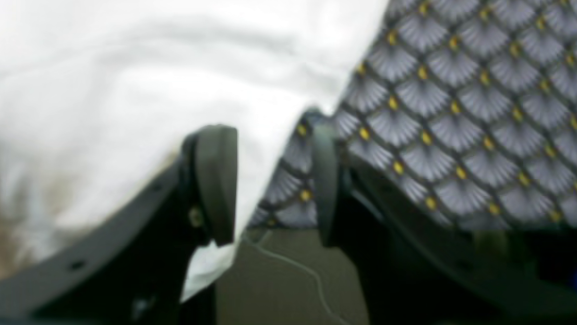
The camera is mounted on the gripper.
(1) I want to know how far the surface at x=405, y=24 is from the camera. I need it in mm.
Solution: 185 millimeters
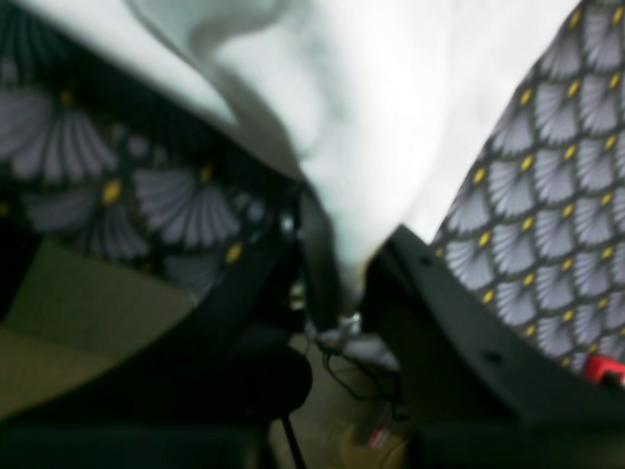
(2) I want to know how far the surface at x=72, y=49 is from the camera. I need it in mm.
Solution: 101 millimeters
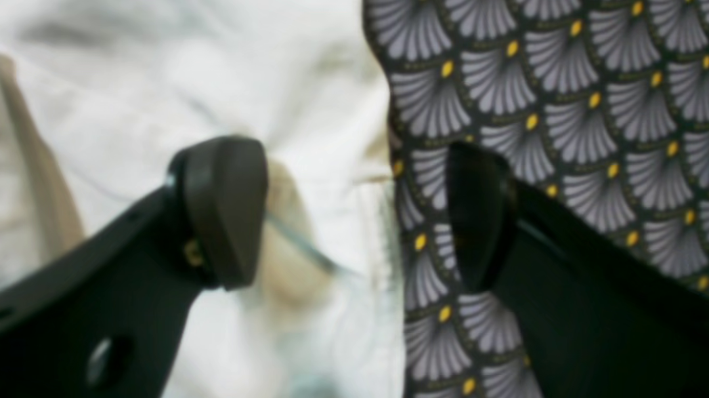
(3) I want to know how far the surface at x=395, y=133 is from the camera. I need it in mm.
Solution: 124 millimeters
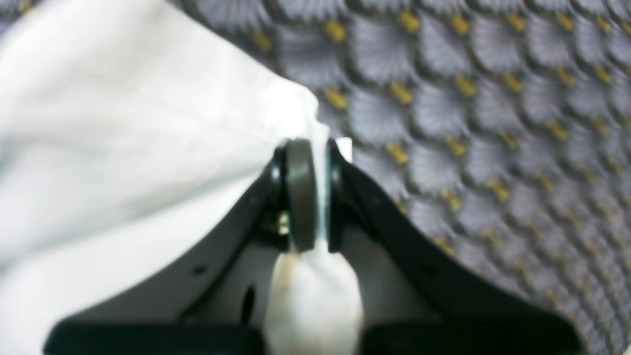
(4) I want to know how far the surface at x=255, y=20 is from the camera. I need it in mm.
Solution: 104 millimeters
